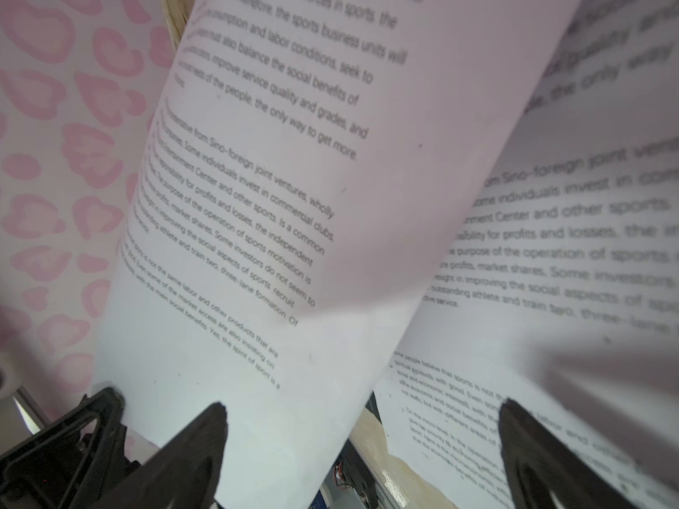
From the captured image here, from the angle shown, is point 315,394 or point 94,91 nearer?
point 315,394

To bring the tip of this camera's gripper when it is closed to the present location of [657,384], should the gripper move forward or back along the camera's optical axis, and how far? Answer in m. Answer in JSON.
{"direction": "back", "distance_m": 0.031}

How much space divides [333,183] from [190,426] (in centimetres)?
8.2

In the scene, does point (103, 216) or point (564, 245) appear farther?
point (103, 216)

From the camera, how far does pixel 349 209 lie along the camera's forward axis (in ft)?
0.34

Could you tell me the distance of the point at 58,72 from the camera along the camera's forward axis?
0.43 metres

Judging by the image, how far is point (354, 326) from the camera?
0.12 m

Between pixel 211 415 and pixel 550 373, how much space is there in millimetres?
107

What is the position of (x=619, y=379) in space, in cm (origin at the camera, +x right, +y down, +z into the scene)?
(7.5, 3.1, 7.0)

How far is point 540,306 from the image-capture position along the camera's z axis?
0.272 feet

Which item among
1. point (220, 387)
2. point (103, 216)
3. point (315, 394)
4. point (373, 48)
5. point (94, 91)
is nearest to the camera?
point (373, 48)

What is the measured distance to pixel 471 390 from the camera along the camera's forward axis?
0.12m

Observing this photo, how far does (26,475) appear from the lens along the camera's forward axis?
18.4 centimetres

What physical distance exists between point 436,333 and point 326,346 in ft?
0.17

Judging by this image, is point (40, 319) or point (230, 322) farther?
point (40, 319)

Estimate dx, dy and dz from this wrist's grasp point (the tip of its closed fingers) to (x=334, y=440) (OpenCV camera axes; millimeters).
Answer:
(-8, 37, 50)

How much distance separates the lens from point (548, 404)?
0.299 ft

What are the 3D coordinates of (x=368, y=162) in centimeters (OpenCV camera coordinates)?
(1.0, -2.9, 9.5)

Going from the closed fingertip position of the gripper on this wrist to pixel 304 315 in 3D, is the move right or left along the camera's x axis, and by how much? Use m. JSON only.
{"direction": "left", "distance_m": 0.021}

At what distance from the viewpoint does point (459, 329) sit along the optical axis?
117 mm

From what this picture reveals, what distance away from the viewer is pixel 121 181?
1.610 ft

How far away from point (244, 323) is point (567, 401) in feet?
0.43

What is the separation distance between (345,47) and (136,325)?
17.7 cm

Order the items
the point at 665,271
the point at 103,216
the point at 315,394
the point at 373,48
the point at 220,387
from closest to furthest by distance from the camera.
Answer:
1. the point at 665,271
2. the point at 373,48
3. the point at 315,394
4. the point at 220,387
5. the point at 103,216

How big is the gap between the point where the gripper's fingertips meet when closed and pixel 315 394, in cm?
4.8

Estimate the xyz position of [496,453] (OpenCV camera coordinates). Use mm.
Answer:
(70, 83, 122)

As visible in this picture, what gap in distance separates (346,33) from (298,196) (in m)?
0.05
